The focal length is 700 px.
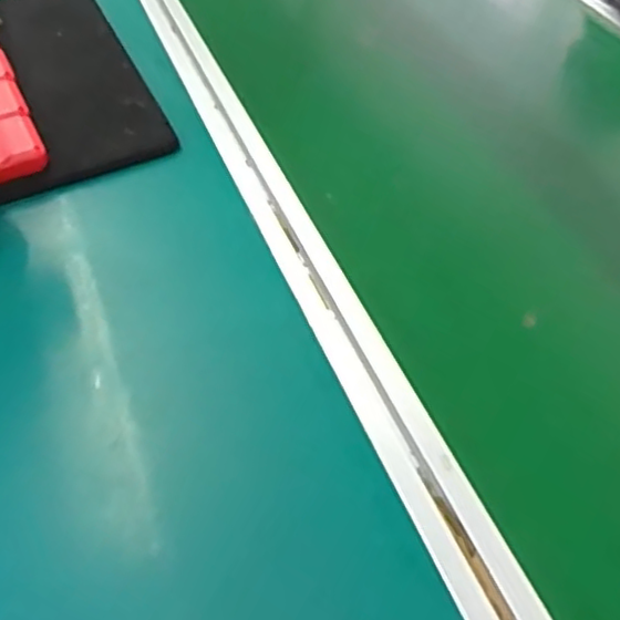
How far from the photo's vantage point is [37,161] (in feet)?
1.861

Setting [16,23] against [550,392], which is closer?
[550,392]

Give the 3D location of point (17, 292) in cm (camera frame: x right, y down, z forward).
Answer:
(-21.9, -1.4, 51.7)

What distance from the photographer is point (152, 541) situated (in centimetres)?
42.0

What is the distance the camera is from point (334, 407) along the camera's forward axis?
0.445 metres

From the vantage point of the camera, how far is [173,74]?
67.3 cm

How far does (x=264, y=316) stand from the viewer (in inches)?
19.54

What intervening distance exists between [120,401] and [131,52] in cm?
39.2

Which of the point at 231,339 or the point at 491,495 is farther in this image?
the point at 491,495

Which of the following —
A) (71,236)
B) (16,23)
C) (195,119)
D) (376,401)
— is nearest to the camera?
(376,401)

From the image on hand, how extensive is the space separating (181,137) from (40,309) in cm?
19.7

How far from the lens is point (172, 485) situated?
439 mm

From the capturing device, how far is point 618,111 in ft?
2.874

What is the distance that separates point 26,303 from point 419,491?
30.8cm

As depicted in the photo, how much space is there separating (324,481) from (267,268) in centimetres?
16.5

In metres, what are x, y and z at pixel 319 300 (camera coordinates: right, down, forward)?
(0.006, -0.008, 0.506)

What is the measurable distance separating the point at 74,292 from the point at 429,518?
30.0 cm

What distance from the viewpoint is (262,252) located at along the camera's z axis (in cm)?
52.5

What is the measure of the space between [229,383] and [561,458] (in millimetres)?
291

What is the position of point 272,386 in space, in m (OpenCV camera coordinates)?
(-0.025, 0.049, 0.464)

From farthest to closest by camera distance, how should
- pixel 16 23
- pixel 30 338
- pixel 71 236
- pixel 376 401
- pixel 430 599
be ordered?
pixel 16 23
pixel 71 236
pixel 30 338
pixel 376 401
pixel 430 599

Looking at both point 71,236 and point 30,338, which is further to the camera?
point 71,236

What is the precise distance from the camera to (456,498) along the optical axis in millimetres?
408
